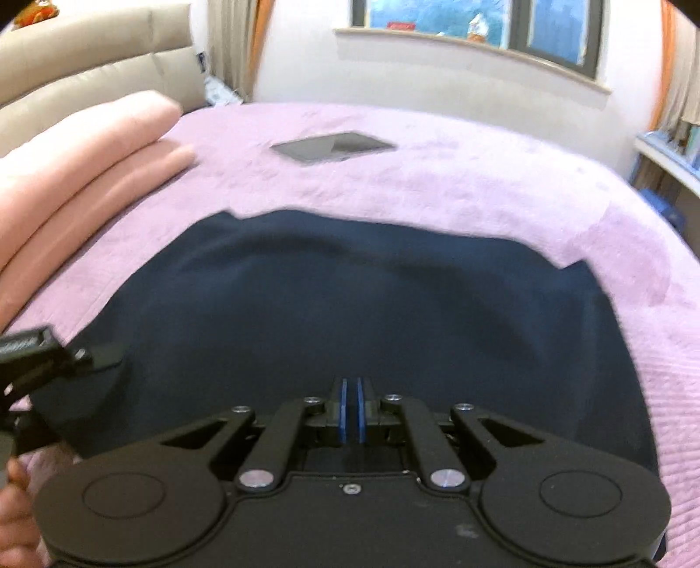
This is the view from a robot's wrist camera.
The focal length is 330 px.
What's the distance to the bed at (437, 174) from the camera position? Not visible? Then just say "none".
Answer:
About 59.6 centimeters.
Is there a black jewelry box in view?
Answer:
Nope.
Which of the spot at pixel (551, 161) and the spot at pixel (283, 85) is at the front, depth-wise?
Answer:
The spot at pixel (551, 161).
